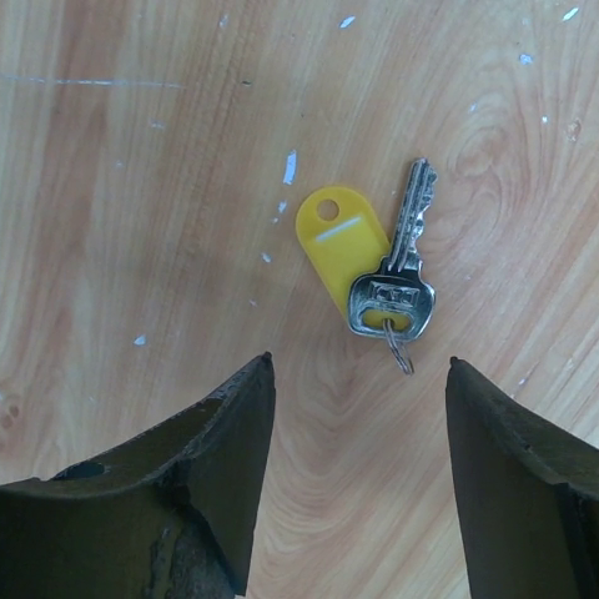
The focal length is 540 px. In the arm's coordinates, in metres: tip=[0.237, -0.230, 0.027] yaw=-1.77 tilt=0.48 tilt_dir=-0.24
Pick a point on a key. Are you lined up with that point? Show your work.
Key: at (389, 292)
Going straight down, the gripper lands at: (359, 336)
Gap right in the image ≈ 0.009 m
Gap up in the image ≈ 0.017 m
Image right, in the arm's axes = (cos(yaw), sin(yaw)) = (cos(-1.77), sin(-1.77)) = (-0.198, -0.980)
Image up, in the arm's axes = (-sin(yaw), cos(yaw)) = (0.980, -0.198)
Move = gap right × image right + gap up × image up = 0.009 × (-0.198, -0.980) + 0.017 × (0.980, -0.198) = (0.015, -0.012) m
New position = tip + move = (0.237, -0.230) + (0.015, -0.012) = (0.252, -0.242) m
Length of the move = √(0.015² + (-0.012)²) = 0.019 m
Lined up (within 0.02 m)? 0.019 < 0.02, so yes
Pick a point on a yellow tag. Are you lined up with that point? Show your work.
Yellow tag: at (342, 237)
Going straight down, the gripper lands at: (359, 336)
Gap right in the image ≈ -0.006 m
Gap up in the image ≈ 0.033 m
Image right, in the arm's axes = (cos(yaw), sin(yaw)) = (cos(-1.77), sin(-1.77)) = (-0.198, -0.980)
Image up, in the arm's axes = (-sin(yaw), cos(yaw)) = (0.980, -0.198)
Move = gap right × image right + gap up × image up = -0.006 × (-0.198, -0.980) + 0.033 × (0.980, -0.198) = (0.034, -0.001) m
New position = tip + move = (0.237, -0.230) + (0.034, -0.001) = (0.271, -0.231) m
Length of the move = √(0.034² + (-0.001)²) = 0.034 m
Lined up (within 0.02 m)? 0.034 ≥ 0.02, so no
